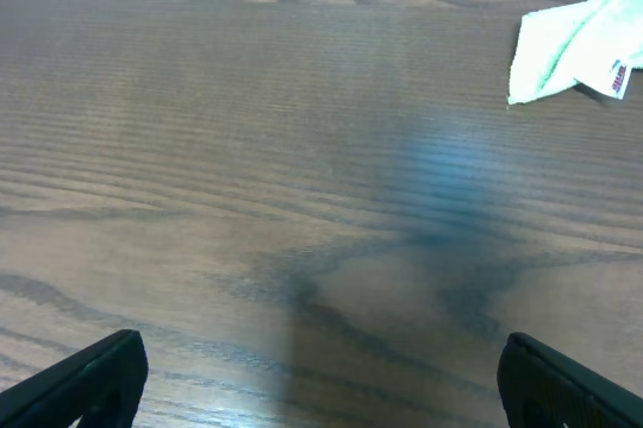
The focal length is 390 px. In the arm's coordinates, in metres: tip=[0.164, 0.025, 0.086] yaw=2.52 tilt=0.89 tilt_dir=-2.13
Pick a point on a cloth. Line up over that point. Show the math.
Cloth: at (586, 36)
Spot straight below the gripper: (330, 372)
Offset right in the image ~ 0.171 m
Offset up in the image ~ 0.207 m
Image right, in the arm's axes = (cos(yaw), sin(yaw)) = (cos(2.52), sin(2.52)) = (-0.813, 0.582)
Image up, in the arm's axes = (-sin(yaw), cos(yaw)) = (-0.582, -0.813)
Move = offset right * image right + offset up * image up = 0.171 * (-0.813, 0.582) + 0.207 * (-0.582, -0.813) = (-0.259, -0.069) m
Goal = tip + move = (0.164, 0.025) + (-0.259, -0.069) = (-0.095, -0.044) m
Length of the move = sqrt((-0.259)**2 + (-0.069)**2) = 0.268 m
Lined up already (within 0.02 m)? 0.268 >= 0.02, so no
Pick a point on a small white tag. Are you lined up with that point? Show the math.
Small white tag: at (607, 76)
Spot straight below the gripper: (330, 372)
Offset right in the image ~ 0.172 m
Offset up in the image ~ 0.169 m
Image right, in the arm's axes = (cos(yaw), sin(yaw)) = (cos(2.52), sin(2.52)) = (-0.813, 0.582)
Image up, in the arm's axes = (-sin(yaw), cos(yaw)) = (-0.582, -0.813)
Move = offset right * image right + offset up * image up = 0.172 * (-0.813, 0.582) + 0.169 * (-0.582, -0.813) = (-0.238, -0.037) m
Goal = tip + move = (0.164, 0.025) + (-0.238, -0.037) = (-0.074, -0.012) m
Length of the move = sqrt((-0.238)**2 + (-0.037)**2) = 0.241 m
Lined up (within 0.02 m)? 0.241 >= 0.02, so no
